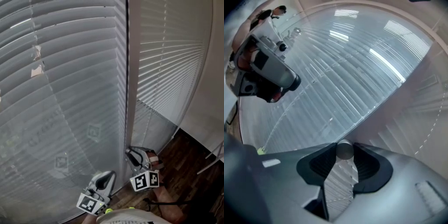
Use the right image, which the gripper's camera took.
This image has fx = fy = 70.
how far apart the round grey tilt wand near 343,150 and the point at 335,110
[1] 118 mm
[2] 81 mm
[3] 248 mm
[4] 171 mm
2
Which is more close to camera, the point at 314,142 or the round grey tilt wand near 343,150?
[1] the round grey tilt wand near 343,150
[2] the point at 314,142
1
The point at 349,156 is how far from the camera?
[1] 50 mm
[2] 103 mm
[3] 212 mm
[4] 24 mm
2
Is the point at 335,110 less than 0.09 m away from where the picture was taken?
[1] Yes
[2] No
2
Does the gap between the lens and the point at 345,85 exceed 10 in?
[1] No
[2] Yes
1
